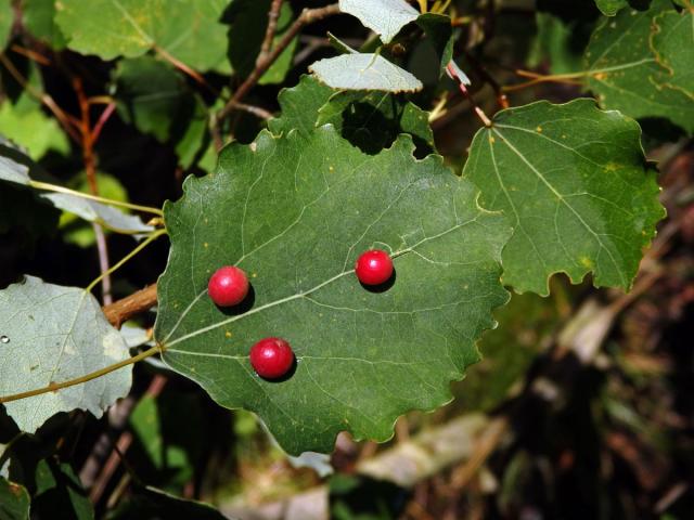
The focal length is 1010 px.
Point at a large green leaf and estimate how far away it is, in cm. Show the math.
Pixel: (318, 285)
Edge pixels: (158, 282), (500, 285)
Size in pixels = √((500 - 158)² + (285 - 282)²) = 342 px
Actual size ≈ 5.3 cm
Depth = focal length × actual size / size in pixels = 1010 × 5.3 / 342 = 15.7 cm
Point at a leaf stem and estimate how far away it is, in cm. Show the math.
Pixel: (93, 197)
Edge pixels: (29, 182), (163, 213)
Size in pixels = √((163 - 29)² + (213 - 182)²) = 138 px
Actual size ≈ 2.4 cm
Depth = focal length × actual size / size in pixels = 1010 × 2.4 / 138 = 17.6 cm
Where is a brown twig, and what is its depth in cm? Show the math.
Pixel: (92, 183)
Edge pixels: (77, 77), (107, 302)
Size in pixels = √((107 - 77)² + (302 - 77)²) = 227 px
Actual size ≈ 5.0 cm
Depth = focal length × actual size / size in pixels = 1010 × 5.0 / 227 = 22.2 cm
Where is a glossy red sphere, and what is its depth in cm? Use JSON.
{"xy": [271, 358], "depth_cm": 15.4}
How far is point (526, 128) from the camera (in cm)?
17.0
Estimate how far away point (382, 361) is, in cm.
15.7
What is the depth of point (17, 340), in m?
0.162
